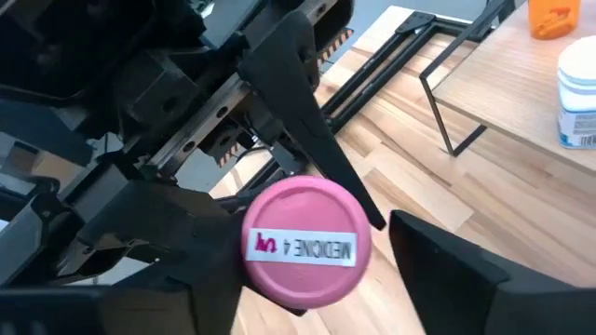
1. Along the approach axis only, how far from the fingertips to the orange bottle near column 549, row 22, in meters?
0.24 m.
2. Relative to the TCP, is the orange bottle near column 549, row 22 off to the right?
Yes.
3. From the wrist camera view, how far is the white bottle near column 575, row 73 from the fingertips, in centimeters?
22 cm.
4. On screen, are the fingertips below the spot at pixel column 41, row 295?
No.
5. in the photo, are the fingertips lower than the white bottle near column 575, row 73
Yes.
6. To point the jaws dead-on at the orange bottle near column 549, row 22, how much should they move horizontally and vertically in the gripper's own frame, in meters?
0.25 m right, 0.09 m up.
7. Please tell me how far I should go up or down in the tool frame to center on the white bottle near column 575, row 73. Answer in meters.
0.04 m up.
